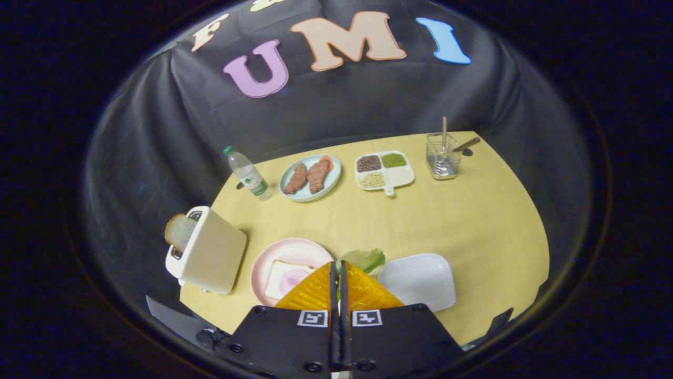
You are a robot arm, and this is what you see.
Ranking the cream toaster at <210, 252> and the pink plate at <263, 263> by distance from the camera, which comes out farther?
The pink plate.
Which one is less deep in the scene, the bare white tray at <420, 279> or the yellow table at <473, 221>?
The bare white tray.
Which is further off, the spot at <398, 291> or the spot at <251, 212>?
The spot at <251, 212>.
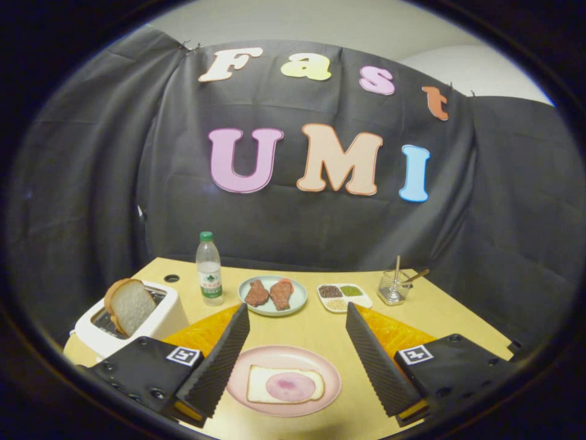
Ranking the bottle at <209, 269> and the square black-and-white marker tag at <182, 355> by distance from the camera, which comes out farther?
The bottle.
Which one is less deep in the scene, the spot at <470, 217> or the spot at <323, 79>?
The spot at <323, 79>.
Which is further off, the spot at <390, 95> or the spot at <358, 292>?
The spot at <390, 95>.
